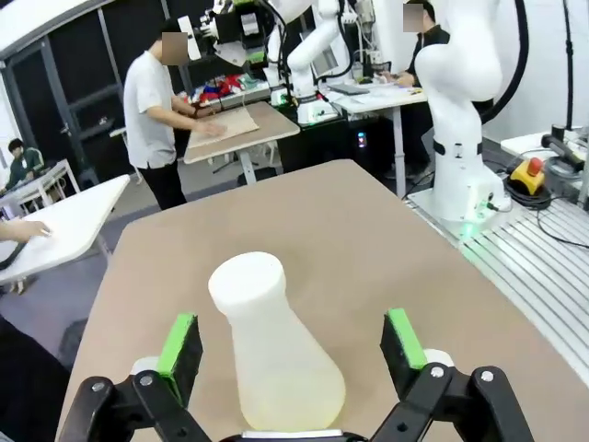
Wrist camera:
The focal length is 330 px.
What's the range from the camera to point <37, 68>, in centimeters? ~329.2 centimeters
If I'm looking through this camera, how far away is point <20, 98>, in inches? ~132.8 inches
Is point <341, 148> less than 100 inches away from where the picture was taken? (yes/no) Yes
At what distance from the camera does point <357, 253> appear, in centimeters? ~49.0 centimeters
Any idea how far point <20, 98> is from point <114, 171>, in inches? ~77.3 inches
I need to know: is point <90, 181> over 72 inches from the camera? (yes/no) Yes
